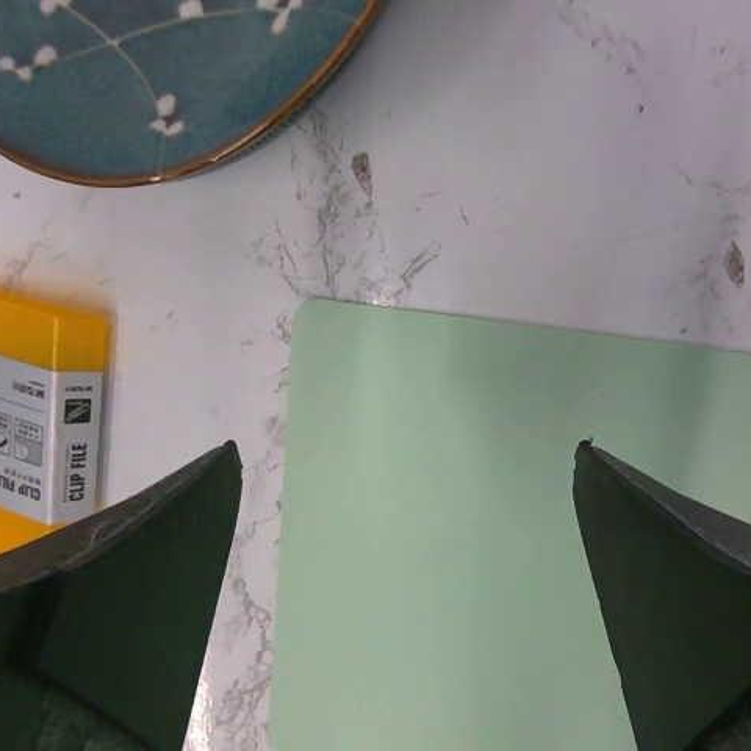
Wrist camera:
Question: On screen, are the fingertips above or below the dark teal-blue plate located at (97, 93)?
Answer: Below.

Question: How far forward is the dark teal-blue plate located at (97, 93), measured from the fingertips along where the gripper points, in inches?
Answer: 4.8in.

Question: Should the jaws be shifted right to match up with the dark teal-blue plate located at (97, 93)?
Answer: no

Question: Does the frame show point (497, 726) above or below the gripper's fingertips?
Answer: Below.

